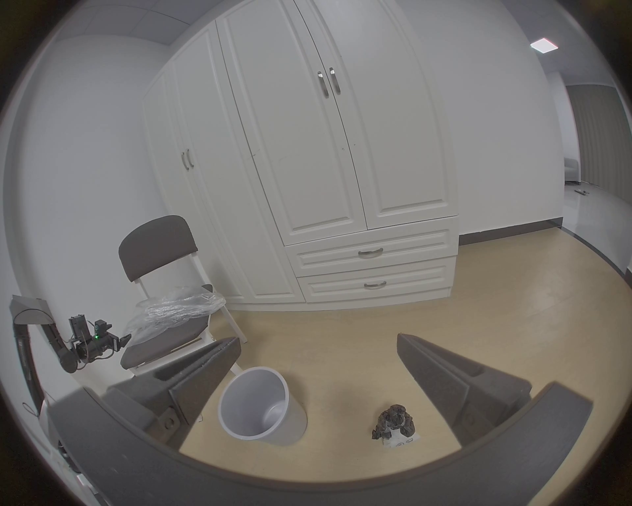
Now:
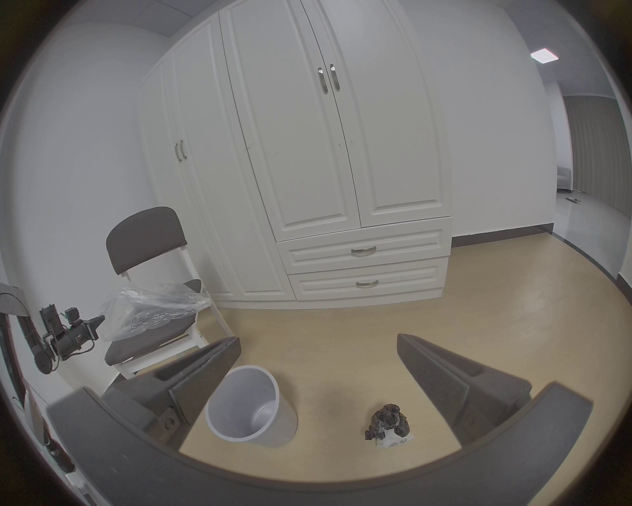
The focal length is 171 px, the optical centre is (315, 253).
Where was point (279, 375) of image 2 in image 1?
[290, 376]
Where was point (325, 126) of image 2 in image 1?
[327, 131]
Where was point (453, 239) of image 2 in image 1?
[461, 238]
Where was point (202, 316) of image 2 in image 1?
[214, 319]
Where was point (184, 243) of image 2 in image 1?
[194, 250]
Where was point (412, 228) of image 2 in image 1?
[419, 228]
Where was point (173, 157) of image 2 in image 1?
[180, 166]
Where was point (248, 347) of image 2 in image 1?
[259, 348]
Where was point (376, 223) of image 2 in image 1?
[382, 225]
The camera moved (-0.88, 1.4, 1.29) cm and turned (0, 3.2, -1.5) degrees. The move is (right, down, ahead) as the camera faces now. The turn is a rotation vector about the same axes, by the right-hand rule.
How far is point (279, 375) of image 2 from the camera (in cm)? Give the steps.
In image 1: (290, 376)
Lens distortion: too large to triangulate
Depth by eye: about 62.6 cm
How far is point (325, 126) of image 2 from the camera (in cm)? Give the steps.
In image 1: (327, 131)
Lens distortion: too large to triangulate
Depth by eye: about 54.4 cm
